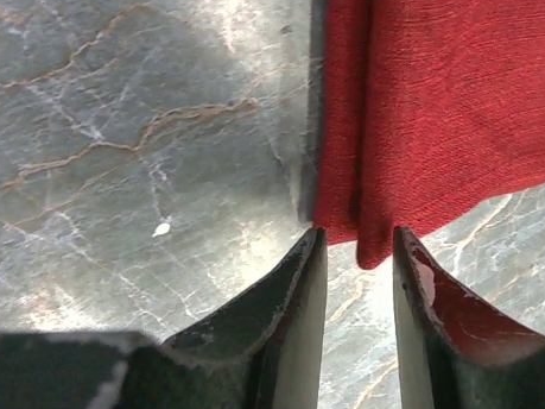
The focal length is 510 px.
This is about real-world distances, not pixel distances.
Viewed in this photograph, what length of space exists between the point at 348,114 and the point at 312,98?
0.037ft

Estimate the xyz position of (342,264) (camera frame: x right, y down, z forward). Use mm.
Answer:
(25, 21, 183)

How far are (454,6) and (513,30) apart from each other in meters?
0.031

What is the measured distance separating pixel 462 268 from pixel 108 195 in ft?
0.489

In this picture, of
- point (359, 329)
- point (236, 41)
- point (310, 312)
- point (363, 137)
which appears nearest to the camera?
point (310, 312)

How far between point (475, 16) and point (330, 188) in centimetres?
6.6

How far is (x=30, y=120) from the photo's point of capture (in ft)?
0.388

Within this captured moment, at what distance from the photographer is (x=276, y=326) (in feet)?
0.267

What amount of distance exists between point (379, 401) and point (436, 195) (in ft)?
0.411

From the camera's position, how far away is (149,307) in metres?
0.159

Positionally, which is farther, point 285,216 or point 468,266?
point 468,266

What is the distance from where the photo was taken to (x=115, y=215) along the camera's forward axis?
5.46 inches

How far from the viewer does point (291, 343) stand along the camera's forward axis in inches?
3.09

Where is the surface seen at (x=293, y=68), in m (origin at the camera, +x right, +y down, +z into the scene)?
(0.006, -0.036, 0.134)

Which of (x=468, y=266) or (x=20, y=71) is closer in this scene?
(x=20, y=71)

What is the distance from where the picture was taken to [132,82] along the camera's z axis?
121 mm

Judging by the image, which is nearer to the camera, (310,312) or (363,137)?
(310,312)

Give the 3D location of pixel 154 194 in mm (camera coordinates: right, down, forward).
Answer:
(-29, -3, 139)

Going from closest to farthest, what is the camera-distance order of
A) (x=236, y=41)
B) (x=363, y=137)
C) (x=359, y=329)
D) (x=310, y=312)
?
(x=310, y=312)
(x=236, y=41)
(x=363, y=137)
(x=359, y=329)

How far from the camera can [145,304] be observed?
15.8 cm

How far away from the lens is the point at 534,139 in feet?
0.590

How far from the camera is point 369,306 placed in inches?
7.93

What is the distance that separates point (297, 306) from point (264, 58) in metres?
0.067
